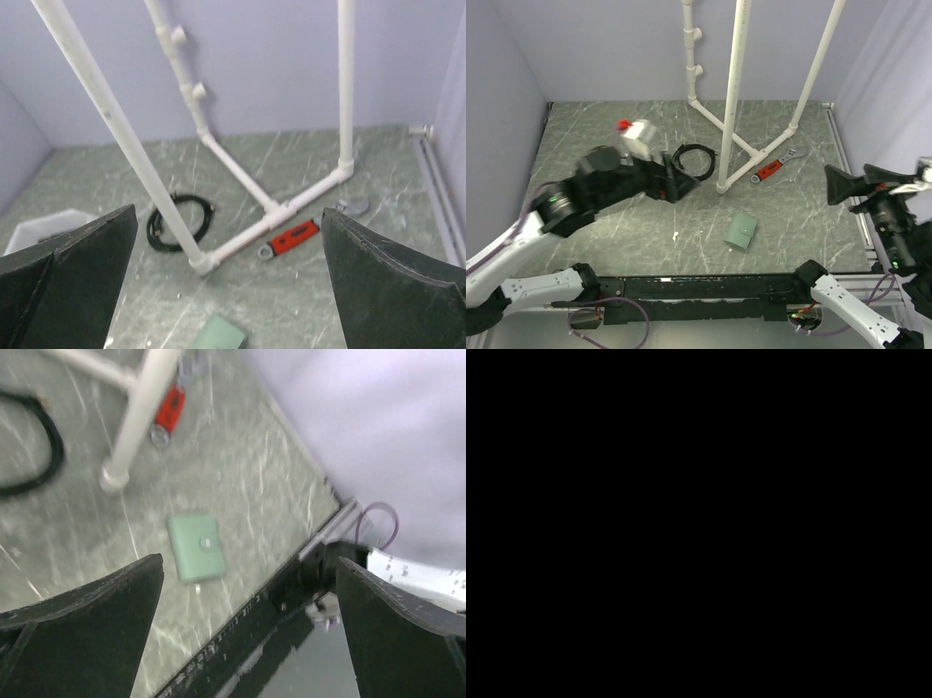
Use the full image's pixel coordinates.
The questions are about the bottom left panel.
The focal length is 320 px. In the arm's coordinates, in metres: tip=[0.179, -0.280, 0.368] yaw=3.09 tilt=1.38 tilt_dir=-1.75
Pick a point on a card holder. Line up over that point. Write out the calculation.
Card holder: pixel (198, 546)
Spot straight below the gripper: (103, 633)
Offset right in the picture ≈ 0.115 m
Offset up in the picture ≈ 0.148 m
Picture right, in the arm's axes = (cos(yaw), sin(yaw)) = (cos(3.09), sin(3.09)) = (-0.999, 0.052)
Picture up, in the arm's axes = (-sin(yaw), cos(yaw)) = (-0.052, -0.999)
Move = offset right * picture right + offset up * picture up = 0.115 * (-0.999, 0.052) + 0.148 * (-0.052, -0.999) = (-0.123, -0.142) m
New position = tip + move = (0.179, -0.280) + (-0.123, -0.142) = (0.056, -0.422) m
Distance to move = sqrt((-0.123)^2 + (-0.142)^2) = 0.188 m
Already lined up (within 0.02 m)? 0.188 >= 0.02, so no
